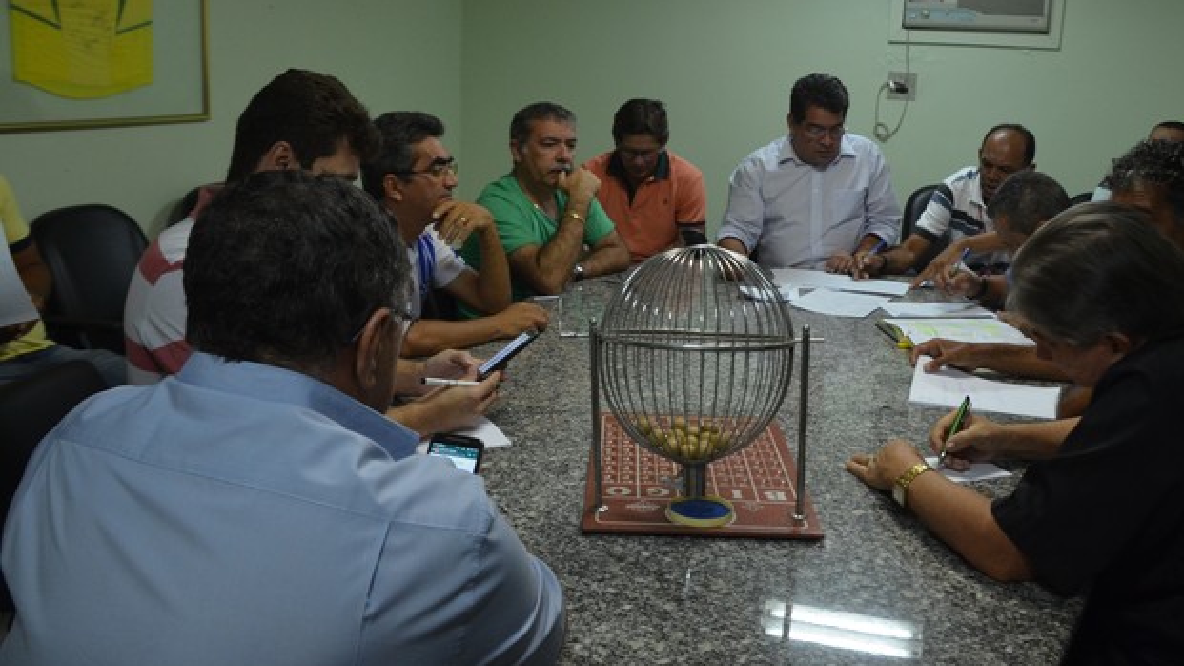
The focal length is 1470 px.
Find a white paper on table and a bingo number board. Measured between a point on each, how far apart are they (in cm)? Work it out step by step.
White paper on table: at (959, 329), depth ≈ 314.9 cm
Bingo number board: at (723, 479), depth ≈ 221.9 cm
Offset across the image ≈ 59.5 cm
Depth offset = 314.9 - 221.9 = 93.0 cm
Total distance = √(offset across the image² + depth offset²) = √(59.5² + 93.0²) = 110.4 cm
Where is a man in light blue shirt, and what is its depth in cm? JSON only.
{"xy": [813, 189], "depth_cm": 442.7}
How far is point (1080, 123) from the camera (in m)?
5.328
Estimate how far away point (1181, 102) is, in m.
5.261
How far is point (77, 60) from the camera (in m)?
3.380
